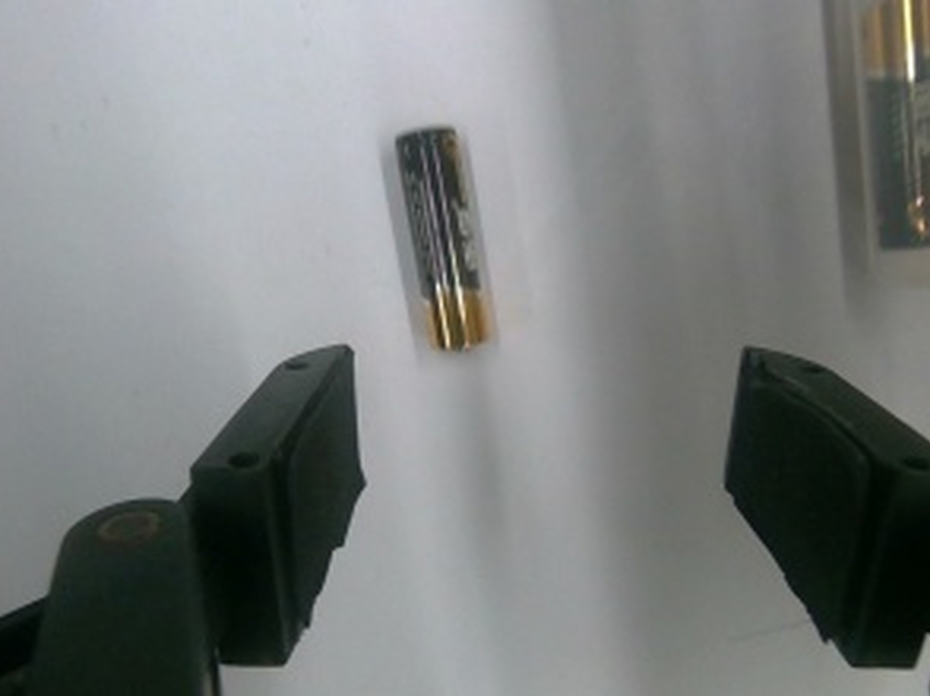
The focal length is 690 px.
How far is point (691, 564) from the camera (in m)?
0.190
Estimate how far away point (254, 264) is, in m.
0.163
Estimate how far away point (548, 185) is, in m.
0.167
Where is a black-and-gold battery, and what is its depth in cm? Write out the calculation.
Position in the image: (438, 181)
Opposite edges: (427, 131), (464, 349)
Span in the image = sqrt((464 - 427)^2 + (349 - 131)^2) = 221 px
True span: about 4.9 cm
Distance = focal length * true span / span in the image = 690 * 4.9 / 221 = 15.3 cm
